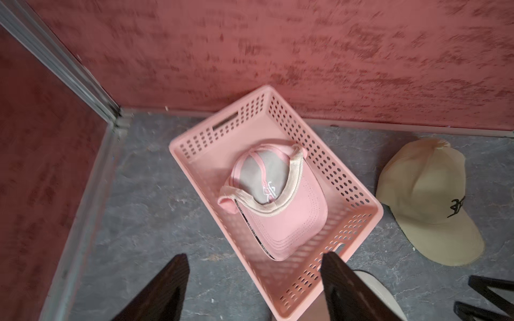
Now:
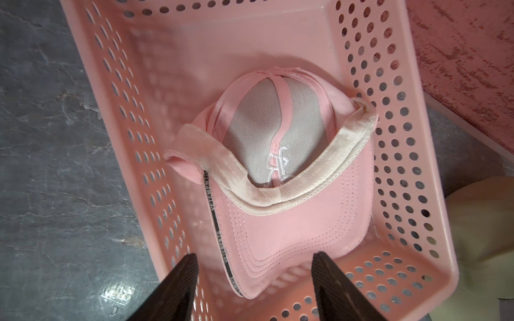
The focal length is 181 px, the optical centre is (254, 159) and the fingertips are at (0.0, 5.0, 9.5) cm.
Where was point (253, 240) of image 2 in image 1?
[270, 230]
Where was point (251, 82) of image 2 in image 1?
[242, 160]
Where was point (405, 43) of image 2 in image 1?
[296, 118]
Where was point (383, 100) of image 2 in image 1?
[305, 141]
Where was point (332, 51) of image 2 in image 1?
[277, 128]
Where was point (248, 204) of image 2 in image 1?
[260, 212]
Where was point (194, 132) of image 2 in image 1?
[226, 187]
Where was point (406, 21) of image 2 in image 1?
[290, 107]
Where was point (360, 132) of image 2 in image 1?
[298, 158]
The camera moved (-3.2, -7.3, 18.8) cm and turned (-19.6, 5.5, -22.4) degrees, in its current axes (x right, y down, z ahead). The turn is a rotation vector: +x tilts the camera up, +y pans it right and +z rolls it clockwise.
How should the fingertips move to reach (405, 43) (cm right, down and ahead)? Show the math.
Match in image 1: (296, 118)
Lens distortion: small
Corrected for the turn = (296, 118) rotated by (19.6, -5.5, 22.4) degrees = (309, 67)
Parallax in x = 309 - 405 = -96 px
Pixels from centre = 309 - 254 = 55 px
Depth = (focal length · move right - pixels from centre · move ahead) / parallax = (181 · (-3.2) - 55 · 18.8) / (-96) = (-579.2 - 1034) / (-96) = -1613.2 / (-96) = 16.8 cm
Right of the camera ≈ 14.0 cm
Down from the camera ≈ -10.1 cm
From the fingertips = (right, down, depth) - fingertips = (14.0, -10.1, 16.8) - (0.0, 5.0, 9.5) = (14.0, -15.1, 7.3) cm
Is that point where the fingertips would close? no
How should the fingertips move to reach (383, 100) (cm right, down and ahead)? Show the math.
Match in image 1: (305, 141)
Lens distortion: small
Corrected for the turn = (305, 141) rotated by (19.6, -5.5, 22.4) degrees = (306, 96)
Parallax in x = 306 - 383 = -77 px
Pixels from centre = 306 - 254 = 52 px
Depth = (focal length · move right - pixels from centre · move ahead) / parallax = (181 · (-3.2) - 52 · 18.8) / (-77) = (-579.2 - 977.6) / (-77) = -1556.8 / (-77) = 20.2 cm
Right of the camera ≈ 14.3 cm
Down from the camera ≈ -6.2 cm
From the fingertips = (right, down, depth) - fingertips = (14.3, -6.2, 20.2) - (0.0, 5.0, 9.5) = (14.3, -11.2, 10.7) cm
Is that point where the fingertips would close? no
